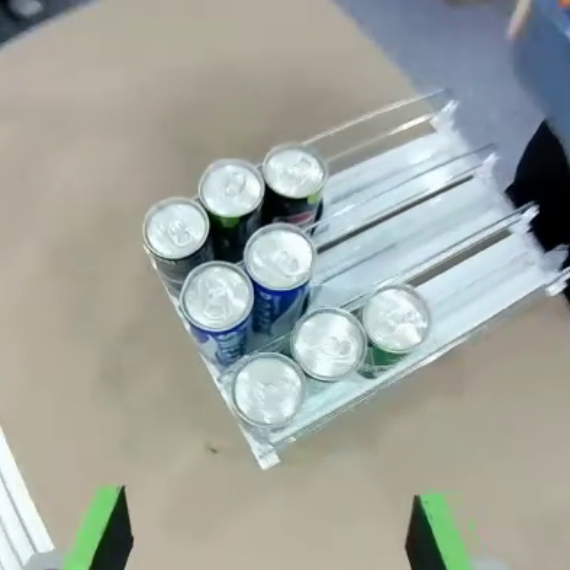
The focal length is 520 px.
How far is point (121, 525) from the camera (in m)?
0.132
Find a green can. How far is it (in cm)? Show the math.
Location: (395, 314)
Edge pixels: (394, 284), (398, 361)
Size in the image = sqrt((398 - 394)^2 + (361 - 284)^2) = 77 px
Physical size ≈ 5.5 cm
Distance = focal length * physical size / size in the image = 520 * 5.5 / 77 = 37.1 cm
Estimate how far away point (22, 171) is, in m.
0.541
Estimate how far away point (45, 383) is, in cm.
49.6
